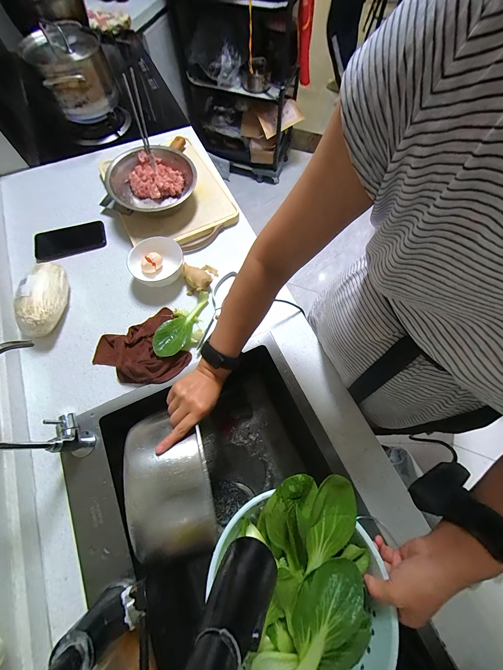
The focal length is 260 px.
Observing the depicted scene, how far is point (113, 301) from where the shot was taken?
23.55 inches

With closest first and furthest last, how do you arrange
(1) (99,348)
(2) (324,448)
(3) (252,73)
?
(2) (324,448), (1) (99,348), (3) (252,73)

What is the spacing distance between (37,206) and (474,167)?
1087mm

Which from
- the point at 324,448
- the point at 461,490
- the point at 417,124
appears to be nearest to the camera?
the point at 417,124

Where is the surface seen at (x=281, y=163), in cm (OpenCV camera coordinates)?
(22.1, -127.8, 191.1)

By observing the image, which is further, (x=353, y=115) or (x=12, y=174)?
(x=12, y=174)

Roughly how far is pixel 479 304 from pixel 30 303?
0.703 m

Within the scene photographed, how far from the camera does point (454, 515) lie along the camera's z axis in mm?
284

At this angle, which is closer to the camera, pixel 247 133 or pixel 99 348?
pixel 99 348

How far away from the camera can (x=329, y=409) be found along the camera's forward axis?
0.493 meters

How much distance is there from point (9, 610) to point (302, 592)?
404mm

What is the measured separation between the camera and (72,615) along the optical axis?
38.3 centimetres

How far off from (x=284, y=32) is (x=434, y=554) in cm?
200.6

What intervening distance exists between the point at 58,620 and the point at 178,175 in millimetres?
899

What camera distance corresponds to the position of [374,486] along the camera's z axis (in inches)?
17.55

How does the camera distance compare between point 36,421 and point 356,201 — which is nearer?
point 356,201

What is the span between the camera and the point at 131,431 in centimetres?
43.2

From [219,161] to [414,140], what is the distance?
1.988 m

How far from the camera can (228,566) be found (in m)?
0.222

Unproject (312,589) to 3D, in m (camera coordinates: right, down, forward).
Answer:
(0.070, 0.293, 0.294)

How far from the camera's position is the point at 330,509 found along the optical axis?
12.89 inches

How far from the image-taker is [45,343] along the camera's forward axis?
1.820ft

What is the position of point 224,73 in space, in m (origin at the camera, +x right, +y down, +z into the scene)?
(-0.150, -1.464, 1.433)
